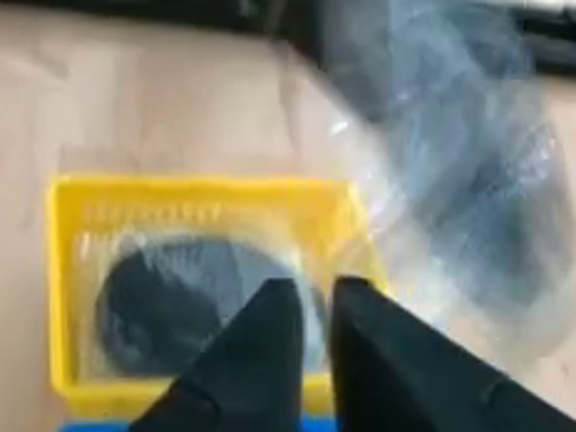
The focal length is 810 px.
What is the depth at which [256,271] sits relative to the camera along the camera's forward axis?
369 mm

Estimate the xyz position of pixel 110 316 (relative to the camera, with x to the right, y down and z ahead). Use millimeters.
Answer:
(-77, 43, 346)

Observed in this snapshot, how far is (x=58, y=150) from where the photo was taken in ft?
1.476

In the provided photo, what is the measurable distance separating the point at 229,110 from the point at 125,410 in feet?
0.826

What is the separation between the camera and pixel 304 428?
31.4 centimetres

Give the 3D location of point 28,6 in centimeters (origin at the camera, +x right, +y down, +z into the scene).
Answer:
(-17.6, -14.2, 52.7)

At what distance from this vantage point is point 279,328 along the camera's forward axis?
0.088 m

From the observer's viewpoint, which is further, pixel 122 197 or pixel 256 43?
pixel 256 43

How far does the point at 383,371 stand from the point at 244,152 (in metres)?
0.414

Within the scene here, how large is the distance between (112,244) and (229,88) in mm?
198

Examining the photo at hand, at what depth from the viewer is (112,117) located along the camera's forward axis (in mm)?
481

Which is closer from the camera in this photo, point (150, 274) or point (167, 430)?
point (167, 430)

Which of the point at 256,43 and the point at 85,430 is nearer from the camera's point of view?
the point at 85,430

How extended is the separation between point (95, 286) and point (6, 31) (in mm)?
230

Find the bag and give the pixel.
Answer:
(453, 147)

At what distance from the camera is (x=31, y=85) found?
1.571 feet

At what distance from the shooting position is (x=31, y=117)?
46.2 centimetres

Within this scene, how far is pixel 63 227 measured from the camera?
35.9 centimetres
